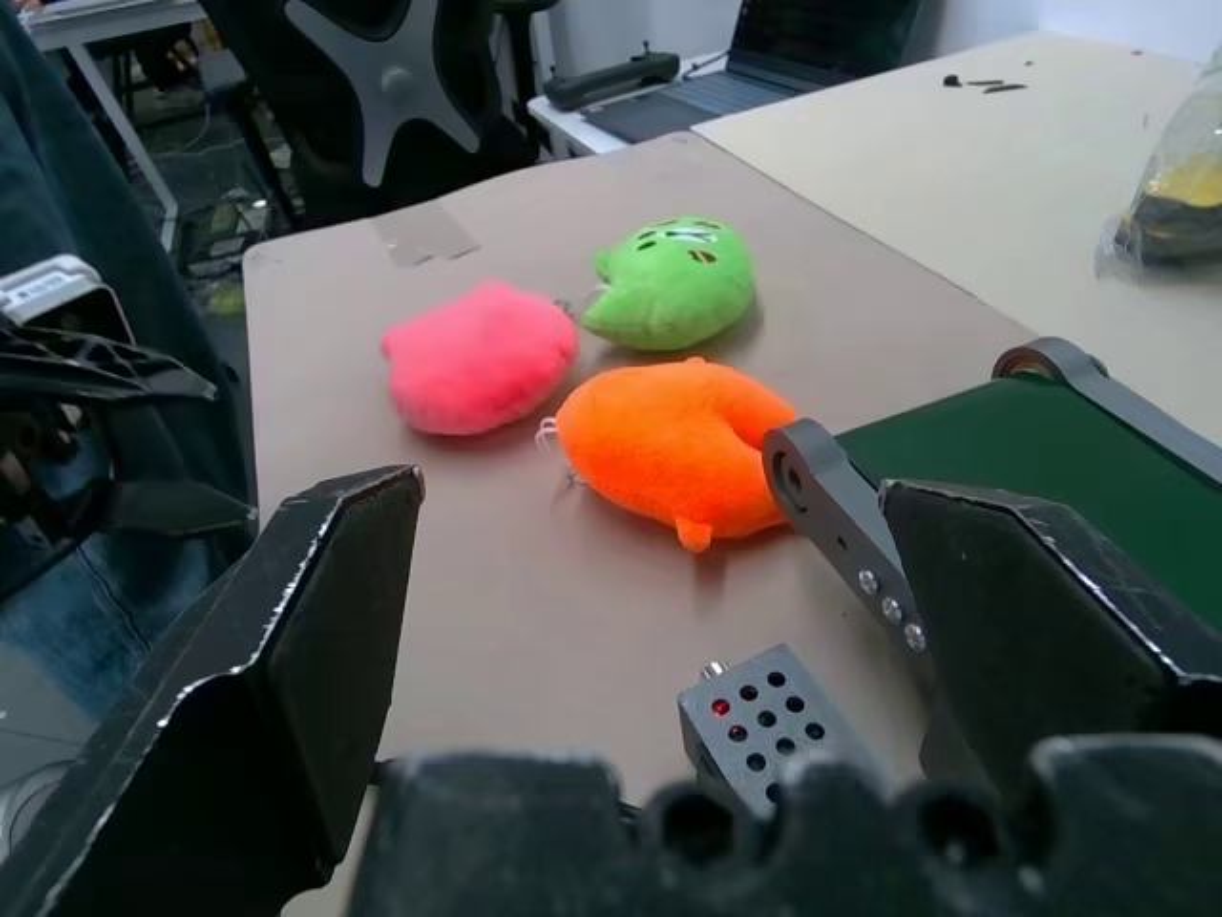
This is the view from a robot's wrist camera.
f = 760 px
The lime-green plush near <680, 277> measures 0.09 m across.
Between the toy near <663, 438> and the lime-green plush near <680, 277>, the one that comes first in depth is the toy.
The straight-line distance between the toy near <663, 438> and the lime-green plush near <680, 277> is 0.13 m.
